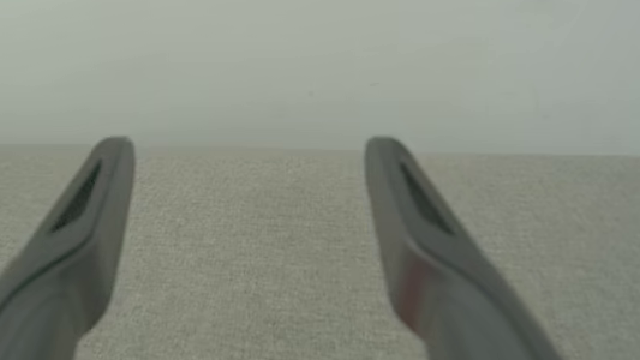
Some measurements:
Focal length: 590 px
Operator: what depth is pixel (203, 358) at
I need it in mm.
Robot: 303 millimeters.
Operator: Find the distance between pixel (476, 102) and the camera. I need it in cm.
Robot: 65.8 centimeters.
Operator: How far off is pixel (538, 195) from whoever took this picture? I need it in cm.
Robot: 42.9 centimeters.
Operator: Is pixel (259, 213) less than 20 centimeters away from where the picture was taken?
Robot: No.
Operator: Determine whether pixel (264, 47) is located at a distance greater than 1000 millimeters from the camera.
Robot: No.
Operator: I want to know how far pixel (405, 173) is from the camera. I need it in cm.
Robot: 10.1 centimeters.
